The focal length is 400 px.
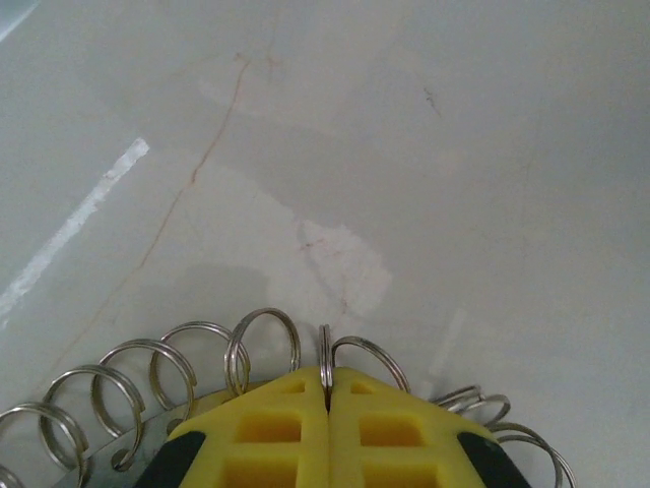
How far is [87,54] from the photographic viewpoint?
98 mm

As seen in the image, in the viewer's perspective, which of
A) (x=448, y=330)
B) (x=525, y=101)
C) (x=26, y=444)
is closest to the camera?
(x=26, y=444)

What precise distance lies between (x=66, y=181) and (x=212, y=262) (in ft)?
0.126

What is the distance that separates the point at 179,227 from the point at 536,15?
0.464 feet

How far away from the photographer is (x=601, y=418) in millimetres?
122

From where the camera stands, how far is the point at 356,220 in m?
0.110

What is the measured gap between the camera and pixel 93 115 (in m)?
0.096

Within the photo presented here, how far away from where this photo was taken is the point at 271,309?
0.100 meters

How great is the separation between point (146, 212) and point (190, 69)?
0.131ft

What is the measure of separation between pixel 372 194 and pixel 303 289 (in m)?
0.033

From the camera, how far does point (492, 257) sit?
0.120 meters

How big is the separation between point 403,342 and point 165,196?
73 millimetres

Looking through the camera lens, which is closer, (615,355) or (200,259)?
(200,259)

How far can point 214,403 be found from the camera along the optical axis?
0.092 m

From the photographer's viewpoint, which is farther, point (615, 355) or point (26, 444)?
point (615, 355)

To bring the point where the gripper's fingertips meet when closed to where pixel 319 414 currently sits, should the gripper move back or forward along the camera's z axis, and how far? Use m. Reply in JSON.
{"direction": "back", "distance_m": 0.025}

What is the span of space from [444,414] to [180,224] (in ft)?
0.236

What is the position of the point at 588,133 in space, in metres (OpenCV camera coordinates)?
(0.093, -0.039, 0.138)

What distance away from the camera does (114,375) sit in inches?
3.49

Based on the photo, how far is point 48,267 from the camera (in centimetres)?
8.9

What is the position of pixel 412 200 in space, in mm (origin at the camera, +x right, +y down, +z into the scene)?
(26, -13, 116)

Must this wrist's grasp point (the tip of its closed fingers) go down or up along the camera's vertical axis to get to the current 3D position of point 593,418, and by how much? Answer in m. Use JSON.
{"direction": "down", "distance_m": 0.020}

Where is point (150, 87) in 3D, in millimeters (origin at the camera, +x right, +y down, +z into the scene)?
(-44, -40, 101)

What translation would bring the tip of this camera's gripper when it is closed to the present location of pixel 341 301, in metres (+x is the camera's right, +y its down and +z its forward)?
(0.004, -0.019, 0.012)

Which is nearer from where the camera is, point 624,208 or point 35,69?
point 35,69

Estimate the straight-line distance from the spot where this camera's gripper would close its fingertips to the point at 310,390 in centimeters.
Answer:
1.6

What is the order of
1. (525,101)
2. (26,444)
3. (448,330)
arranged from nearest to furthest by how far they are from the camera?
1. (26,444)
2. (448,330)
3. (525,101)
